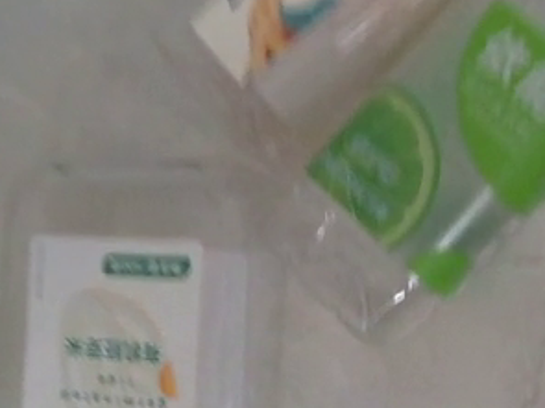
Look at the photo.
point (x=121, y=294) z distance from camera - 0.225 m
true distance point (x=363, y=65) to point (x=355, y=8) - 0.016 m
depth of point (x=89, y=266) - 0.228 m
